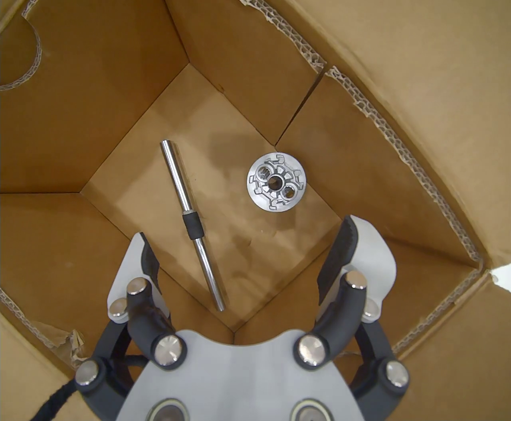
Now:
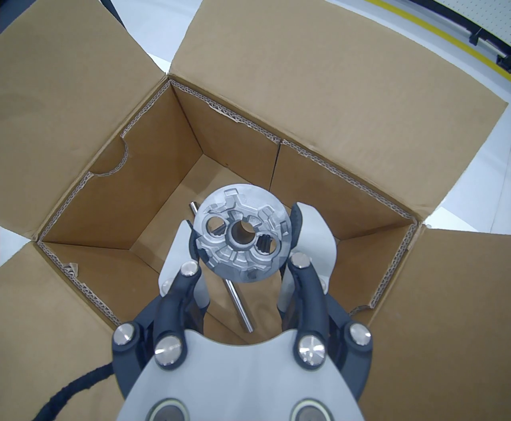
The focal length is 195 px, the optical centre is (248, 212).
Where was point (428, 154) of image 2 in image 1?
out of view
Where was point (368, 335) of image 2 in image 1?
on the gripper
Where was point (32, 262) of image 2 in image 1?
out of view
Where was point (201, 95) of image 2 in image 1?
out of view
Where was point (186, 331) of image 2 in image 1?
on the gripper
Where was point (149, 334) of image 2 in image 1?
on the gripper
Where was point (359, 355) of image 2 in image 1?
on the gripper
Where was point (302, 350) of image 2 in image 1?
on the gripper
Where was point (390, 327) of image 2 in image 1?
hidden
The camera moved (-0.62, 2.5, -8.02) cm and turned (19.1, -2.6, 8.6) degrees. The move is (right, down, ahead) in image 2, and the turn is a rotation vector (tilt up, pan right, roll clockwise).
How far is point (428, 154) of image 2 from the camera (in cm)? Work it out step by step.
Same point in image 1: out of view, so can't triangulate
Estimated depth ≈ 15.3 cm
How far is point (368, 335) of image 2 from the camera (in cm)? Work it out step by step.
Same point in image 1: it moves with the camera, so can't triangulate
Estimated depth ≈ 6.9 cm
